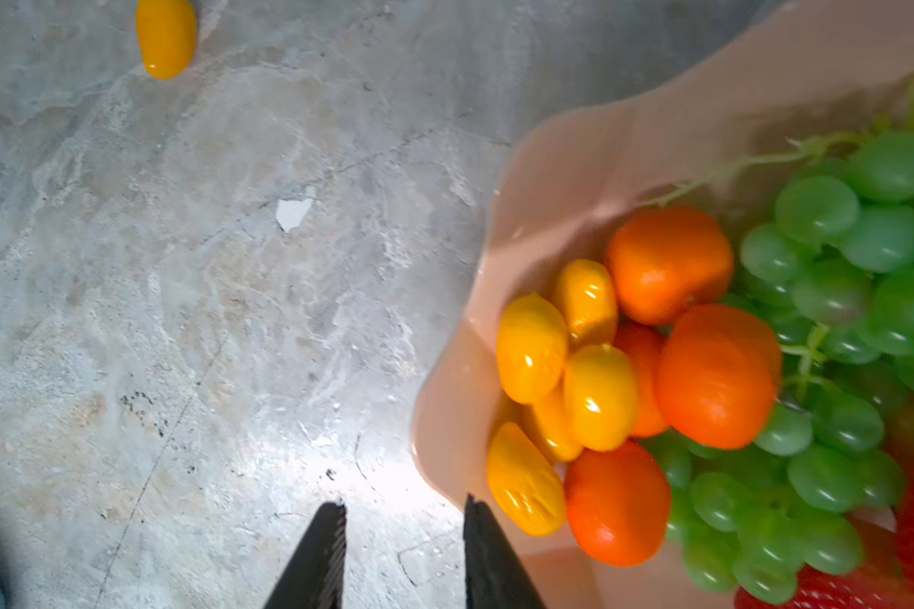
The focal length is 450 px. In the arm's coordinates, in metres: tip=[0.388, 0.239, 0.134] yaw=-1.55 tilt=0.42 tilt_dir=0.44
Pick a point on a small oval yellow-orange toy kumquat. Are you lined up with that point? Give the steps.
Small oval yellow-orange toy kumquat: at (523, 480)
Going straight down, the gripper lands at: (428, 409)
Error right in the image ~ 0.033 m
Error up in the image ~ -0.025 m
Image right, in the arm's axes = (cos(yaw), sin(yaw)) = (cos(-1.55), sin(-1.55)) = (0.021, -1.000)
Image up, in the arm's axes = (-sin(yaw), cos(yaw)) = (1.000, 0.021)
Move = error right * image right + error up * image up = 0.033 * (0.021, -1.000) + (-0.025) * (1.000, 0.021) = (-0.024, -0.034) m
Goal = tip + move = (0.388, 0.239) + (-0.024, -0.034) = (0.364, 0.205) m
Distance to move = sqrt((-0.024)**2 + (-0.034)**2) = 0.042 m
Lined up (within 0.02 m)? 0.042 >= 0.02, so no
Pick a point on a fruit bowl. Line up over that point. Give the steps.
Fruit bowl: at (818, 68)
Going straight down, the gripper lands at: (428, 409)
Error right in the image ~ 0.117 m
Error up in the image ~ 0.106 m
Image right, in the arm's axes = (cos(yaw), sin(yaw)) = (cos(-1.55), sin(-1.55)) = (0.021, -1.000)
Image up, in the arm's axes = (-sin(yaw), cos(yaw)) = (1.000, 0.021)
Move = error right * image right + error up * image up = 0.117 * (0.021, -1.000) + 0.106 * (1.000, 0.021) = (0.108, -0.115) m
Goal = tip + move = (0.388, 0.239) + (0.108, -0.115) = (0.496, 0.124) m
Distance to move = sqrt(0.108**2 + (-0.115)**2) = 0.158 m
Lined up before moving (within 0.02 m)? 0.158 >= 0.02, so no
